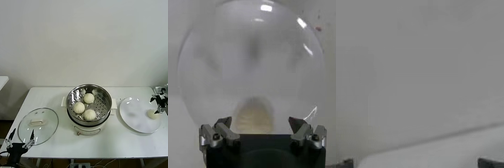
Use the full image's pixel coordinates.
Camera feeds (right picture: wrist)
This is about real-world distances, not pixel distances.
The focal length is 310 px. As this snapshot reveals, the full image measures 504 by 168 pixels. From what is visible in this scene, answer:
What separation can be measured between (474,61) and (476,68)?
0.016m

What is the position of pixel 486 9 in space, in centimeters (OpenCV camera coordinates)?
(14.6, -16.4, 70.1)

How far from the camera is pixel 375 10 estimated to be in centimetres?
70.7

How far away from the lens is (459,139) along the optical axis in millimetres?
730

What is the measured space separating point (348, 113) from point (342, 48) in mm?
162

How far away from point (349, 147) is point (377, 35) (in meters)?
0.294

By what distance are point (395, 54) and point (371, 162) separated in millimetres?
261

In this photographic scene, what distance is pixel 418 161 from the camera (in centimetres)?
67.0

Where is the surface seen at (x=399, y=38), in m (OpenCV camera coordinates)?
(-0.048, -0.105, 0.719)

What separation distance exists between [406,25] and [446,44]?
100 mm

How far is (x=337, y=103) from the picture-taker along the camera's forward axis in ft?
2.483

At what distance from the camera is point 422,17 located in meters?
0.707

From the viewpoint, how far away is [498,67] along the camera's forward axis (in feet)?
2.387

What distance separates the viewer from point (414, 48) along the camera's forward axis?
2.371 ft

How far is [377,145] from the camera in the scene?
0.777 metres

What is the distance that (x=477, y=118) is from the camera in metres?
0.755

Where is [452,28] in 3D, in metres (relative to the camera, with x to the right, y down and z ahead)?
(0.072, -0.124, 0.711)

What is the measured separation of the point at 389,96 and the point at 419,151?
14.9cm
